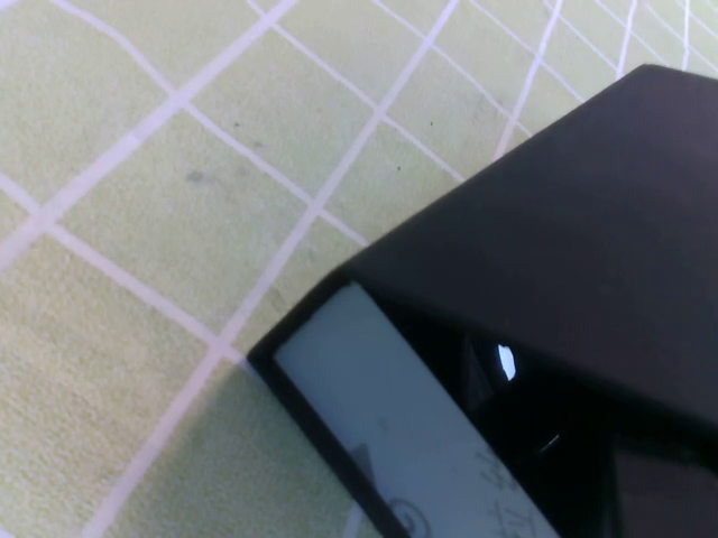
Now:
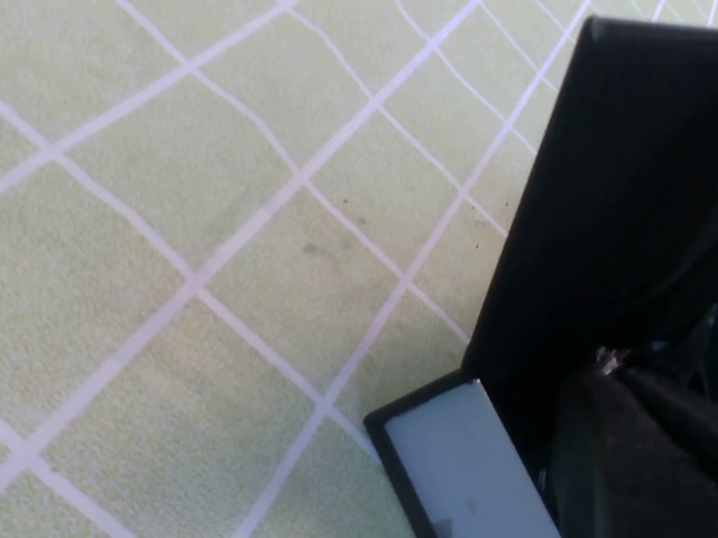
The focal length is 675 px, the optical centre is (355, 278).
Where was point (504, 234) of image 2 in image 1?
[430, 155]
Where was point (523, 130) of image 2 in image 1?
[445, 47]
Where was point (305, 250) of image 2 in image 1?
[188, 178]
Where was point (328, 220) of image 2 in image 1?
[215, 144]
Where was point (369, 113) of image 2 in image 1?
[261, 31]
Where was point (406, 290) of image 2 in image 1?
[317, 217]
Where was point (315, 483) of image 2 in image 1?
[211, 433]
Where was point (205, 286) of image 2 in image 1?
[58, 221]
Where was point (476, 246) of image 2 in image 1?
[398, 167]
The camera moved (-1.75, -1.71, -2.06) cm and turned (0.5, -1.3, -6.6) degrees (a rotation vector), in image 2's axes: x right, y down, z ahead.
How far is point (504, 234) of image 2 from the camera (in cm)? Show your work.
Match in image 1: (430, 155)
Lens distortion: small
Without the rotation = (430, 155) rotated by (-0.5, 1.3, 6.6) degrees = (459, 171)
Disparity in y = 171 - 234 = -63 px
Pixels from centre = 171 - 278 = -107 px
Depth = (focal length · move down - pixels from centre · move ahead) / disparity = (675 · (-1.71) - (-107) · (-2.06)) / (-63) = (-1154.25 - 220.42) / (-63) = -1374.67 / (-63) = 21.8 cm
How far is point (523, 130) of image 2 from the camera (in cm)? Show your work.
Match in image 1: (445, 47)
Lens distortion: small
Without the rotation = (445, 47) rotated by (-0.5, 1.3, 6.6) degrees = (486, 65)
Disparity in y = 65 - 130 = -65 px
Pixels from centre = 65 - 278 = -213 px
Depth = (focal length · move down - pixels from centre · move ahead) / disparity = (675 · (-1.71) - (-213) · (-2.06)) / (-65) = (-1154.25 - 438.78) / (-65) = -1593.03 / (-65) = 24.5 cm
